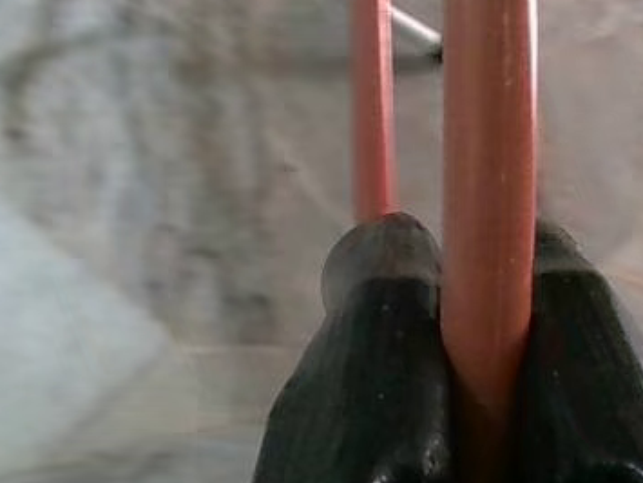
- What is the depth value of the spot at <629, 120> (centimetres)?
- 83.6 centimetres
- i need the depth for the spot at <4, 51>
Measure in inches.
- 33.7 inches
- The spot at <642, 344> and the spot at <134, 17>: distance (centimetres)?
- 88.3 centimetres
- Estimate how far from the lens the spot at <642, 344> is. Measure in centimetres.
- 6.1 centimetres
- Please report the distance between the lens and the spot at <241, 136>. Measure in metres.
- 0.829 metres
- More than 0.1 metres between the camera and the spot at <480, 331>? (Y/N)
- N
